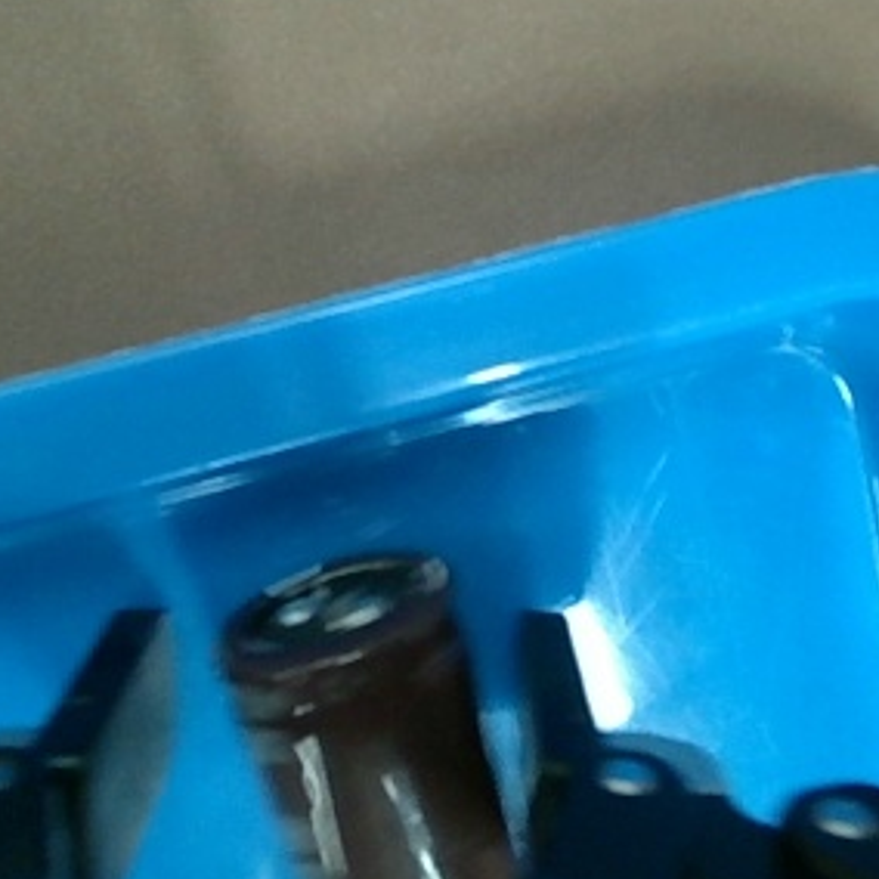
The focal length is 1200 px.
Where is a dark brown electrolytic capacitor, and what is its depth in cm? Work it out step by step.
Pixel: (366, 731)
Edge pixels: (277, 805), (488, 756)
Apparent size = sqrt((488 - 277)^2 + (805 - 756)^2) = 217 px
Actual size ≈ 2.4 cm
Distance = focal length * actual size / apparent size = 1200 * 2.4 / 217 = 13.3 cm
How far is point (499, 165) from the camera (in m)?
0.157
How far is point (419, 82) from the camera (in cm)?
15.5
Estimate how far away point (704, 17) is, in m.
0.158
